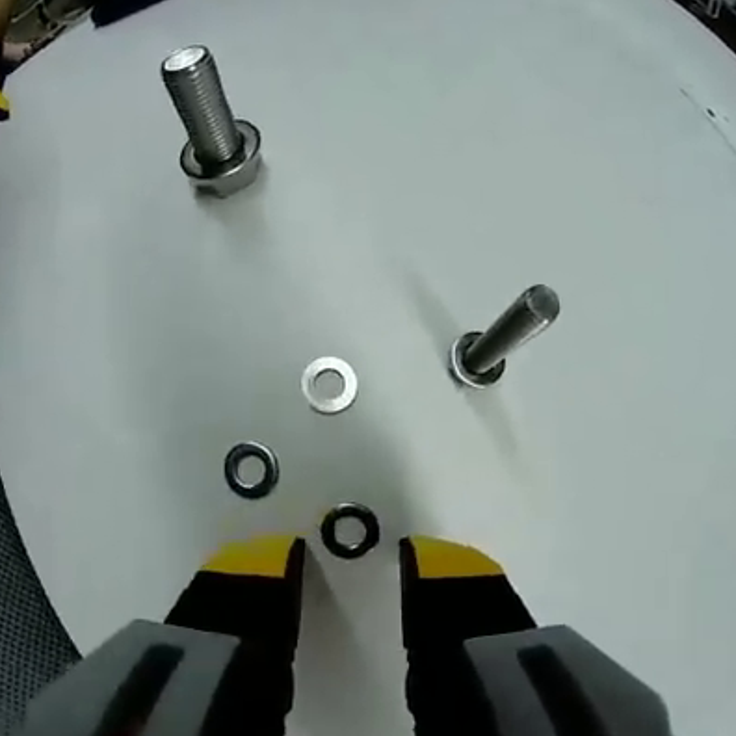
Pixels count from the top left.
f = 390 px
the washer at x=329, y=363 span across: 2 centimeters
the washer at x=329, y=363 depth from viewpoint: 14 centimeters
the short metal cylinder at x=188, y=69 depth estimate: 10 centimeters
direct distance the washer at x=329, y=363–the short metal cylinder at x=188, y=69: 12 centimeters
